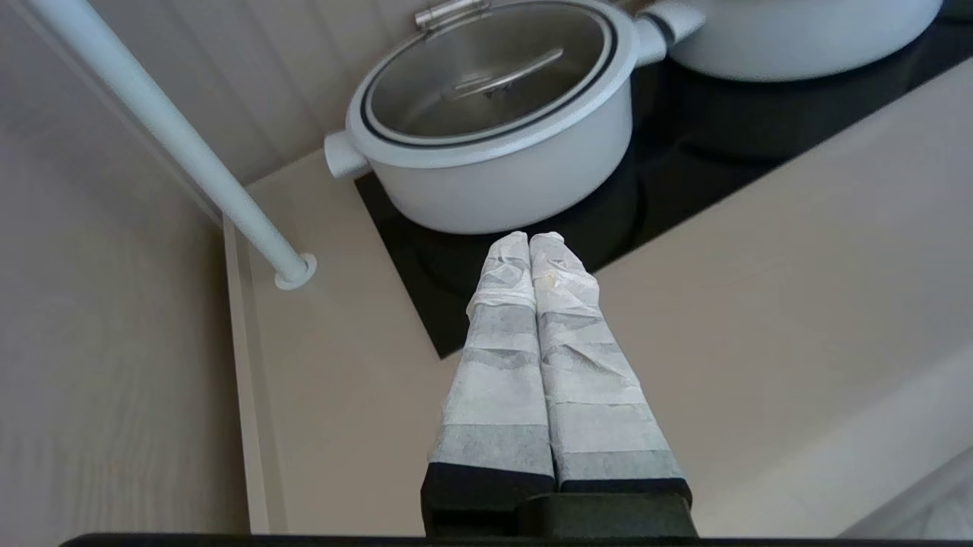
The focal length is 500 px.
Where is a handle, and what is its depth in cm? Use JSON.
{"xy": [484, 84], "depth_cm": 68.8}
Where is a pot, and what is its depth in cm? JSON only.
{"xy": [515, 86], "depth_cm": 69.1}
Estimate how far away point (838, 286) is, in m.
0.42
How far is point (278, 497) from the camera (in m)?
0.43
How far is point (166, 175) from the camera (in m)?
0.67
